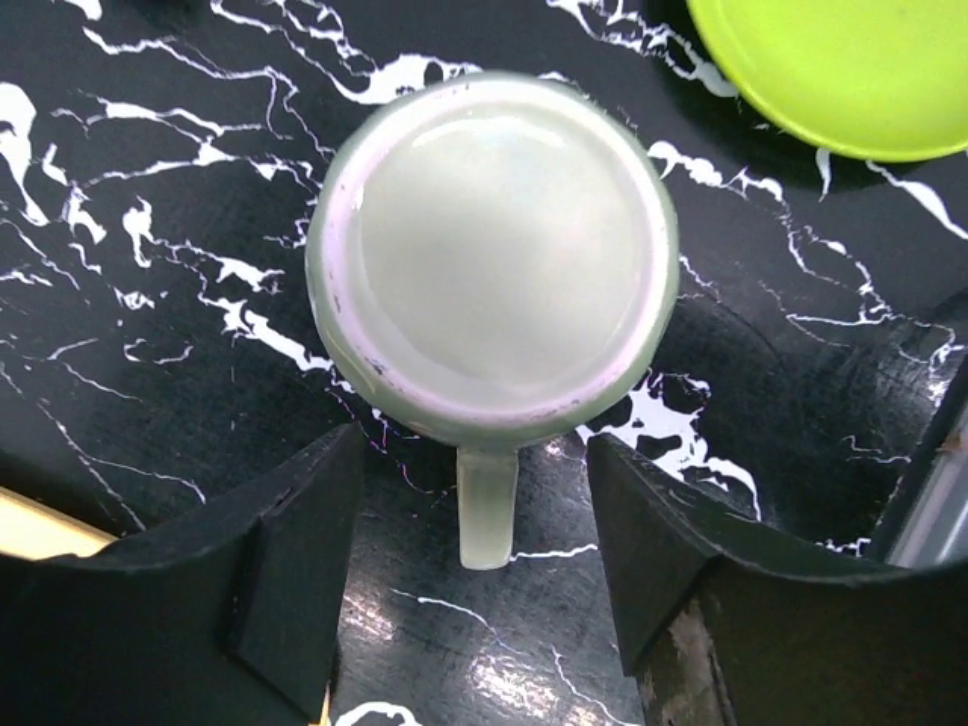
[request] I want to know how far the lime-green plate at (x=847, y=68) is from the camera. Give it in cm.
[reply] approximately 20.9 centimeters
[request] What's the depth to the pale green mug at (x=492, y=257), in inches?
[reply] approximately 4.8 inches
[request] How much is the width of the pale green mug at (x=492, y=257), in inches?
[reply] approximately 3.0 inches
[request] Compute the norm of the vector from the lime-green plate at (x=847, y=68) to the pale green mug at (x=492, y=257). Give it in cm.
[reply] approximately 17.7 centimeters
